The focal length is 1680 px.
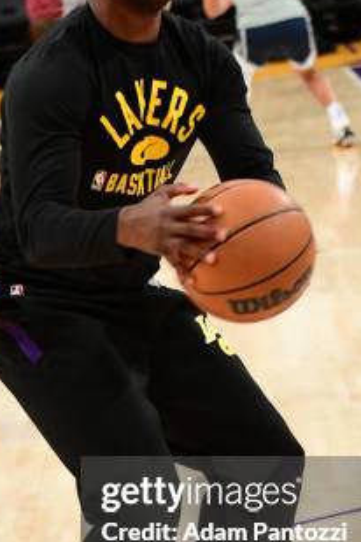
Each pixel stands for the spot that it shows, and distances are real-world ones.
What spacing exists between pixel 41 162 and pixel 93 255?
24cm

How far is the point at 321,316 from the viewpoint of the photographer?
745cm

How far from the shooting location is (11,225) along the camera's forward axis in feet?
11.6

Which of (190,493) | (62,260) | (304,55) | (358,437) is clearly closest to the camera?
(62,260)

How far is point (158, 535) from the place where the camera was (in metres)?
3.39

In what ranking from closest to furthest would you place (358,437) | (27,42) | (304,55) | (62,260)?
(62,260), (358,437), (304,55), (27,42)

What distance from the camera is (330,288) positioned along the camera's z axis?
792cm

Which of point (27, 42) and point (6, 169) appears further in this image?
point (27, 42)

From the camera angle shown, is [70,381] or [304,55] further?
[304,55]

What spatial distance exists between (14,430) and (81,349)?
9.47ft

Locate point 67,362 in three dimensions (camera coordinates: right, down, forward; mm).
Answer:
(-231, 186, 3411)

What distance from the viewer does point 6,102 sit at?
11.1ft

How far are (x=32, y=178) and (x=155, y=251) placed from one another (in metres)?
0.32

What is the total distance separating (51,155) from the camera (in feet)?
10.7

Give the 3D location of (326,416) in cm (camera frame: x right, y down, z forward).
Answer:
(53, 53, 605)

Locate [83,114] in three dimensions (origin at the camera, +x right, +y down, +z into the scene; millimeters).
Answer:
(-194, -310, 3347)

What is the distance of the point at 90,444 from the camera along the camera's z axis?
11.0ft

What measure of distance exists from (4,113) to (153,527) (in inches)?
35.4

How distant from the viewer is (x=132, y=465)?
3.33 m

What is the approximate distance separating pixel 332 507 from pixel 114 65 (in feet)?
6.96

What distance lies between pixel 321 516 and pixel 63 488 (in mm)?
942

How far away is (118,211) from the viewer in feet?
10.4

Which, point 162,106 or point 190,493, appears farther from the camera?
point 190,493
